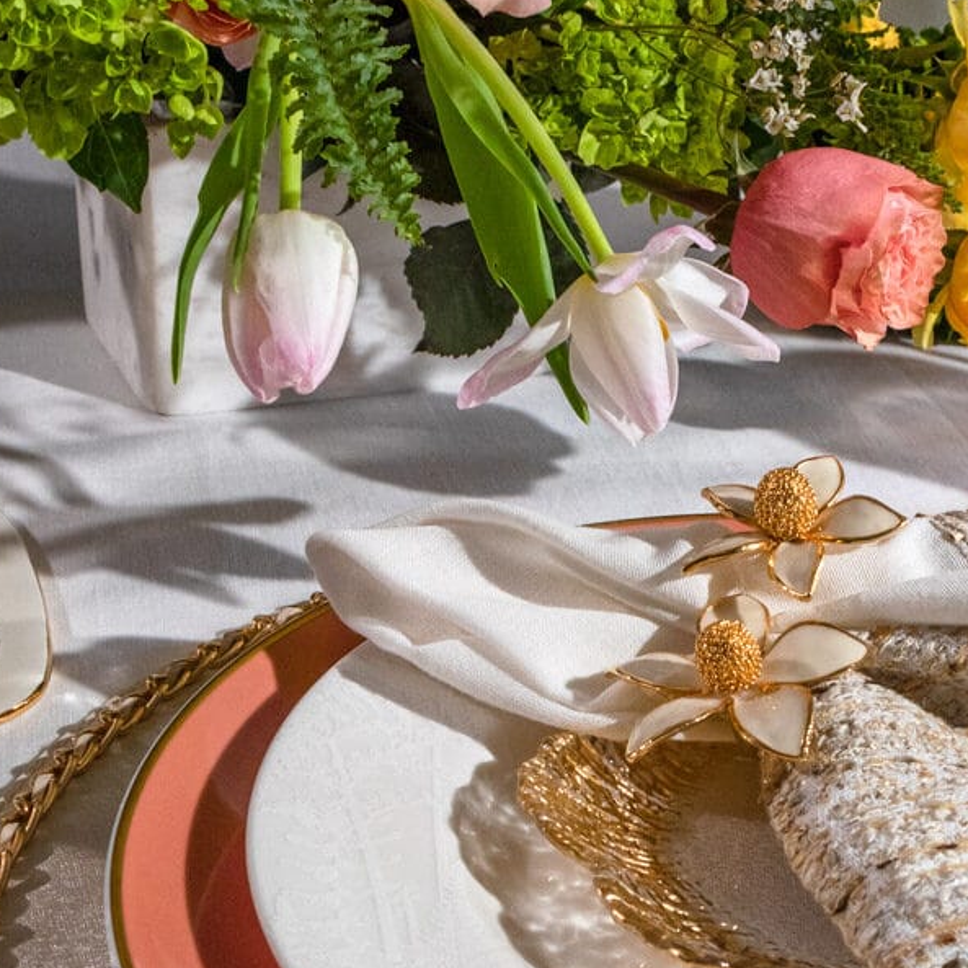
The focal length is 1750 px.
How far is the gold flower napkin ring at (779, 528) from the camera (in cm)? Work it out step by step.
Endpoints: (714, 517), (904, 517)
Physical size ≈ 5.9 cm
Size in pixels = 904 − 714 = 190 px
Depth = focal length × physical size ÷ size in pixels = 1750 × 5.9 ÷ 190 = 54.3 cm
